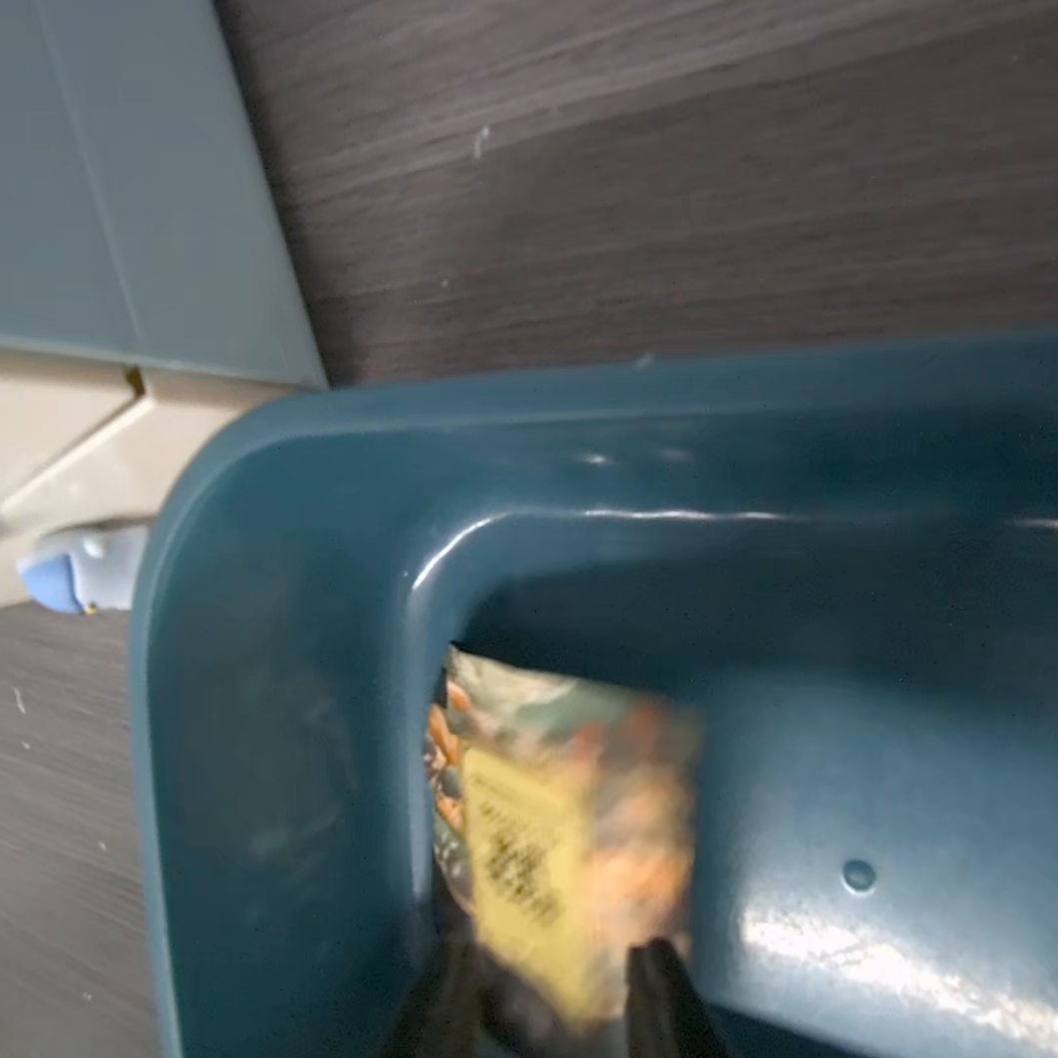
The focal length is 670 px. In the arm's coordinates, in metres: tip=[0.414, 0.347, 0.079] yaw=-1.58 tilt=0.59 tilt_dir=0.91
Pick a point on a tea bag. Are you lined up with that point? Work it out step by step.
Tea bag: at (573, 811)
Spot straight below the gripper: (637, 888)
Offset right in the image: about -0.010 m
Offset up in the image: about 0.013 m
Image right, in the arm's axes = (cos(yaw), sin(yaw)) = (cos(-1.58), sin(-1.58)) = (-0.009, -1.000)
Image up, in the arm's axes = (-sin(yaw), cos(yaw)) = (1.000, -0.009)
Move = offset right * image right + offset up * image up = -0.010 * (-0.009, -1.000) + 0.013 * (1.000, -0.009) = (0.013, 0.010) m
Target = tip + move = (0.414, 0.347) + (0.013, 0.010) = (0.427, 0.357) m
Length of the move = sqrt(0.013^2 + 0.010^2) = 0.016 m
Lined up (within 0.02 m)? 0.016 < 0.02, so yes
